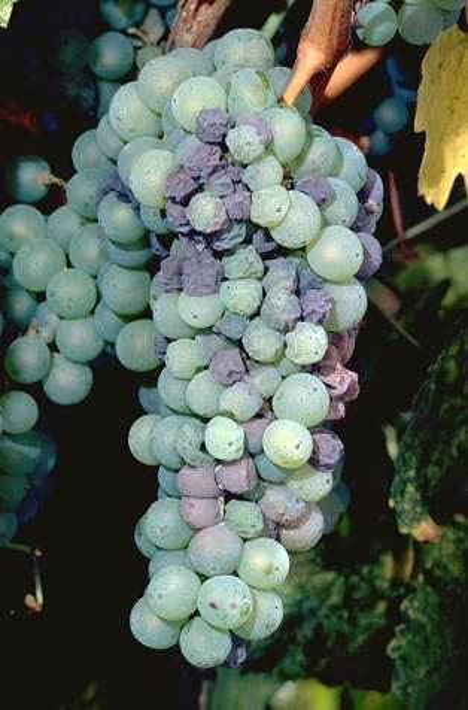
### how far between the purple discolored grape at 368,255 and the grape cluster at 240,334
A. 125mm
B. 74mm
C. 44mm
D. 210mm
C

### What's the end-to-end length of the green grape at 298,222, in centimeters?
1.4cm

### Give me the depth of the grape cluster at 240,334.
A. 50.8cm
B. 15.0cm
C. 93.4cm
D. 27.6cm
A

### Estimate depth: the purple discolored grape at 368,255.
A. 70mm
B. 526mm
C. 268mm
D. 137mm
B

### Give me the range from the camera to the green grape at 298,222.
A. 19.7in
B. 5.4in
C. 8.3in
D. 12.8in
A

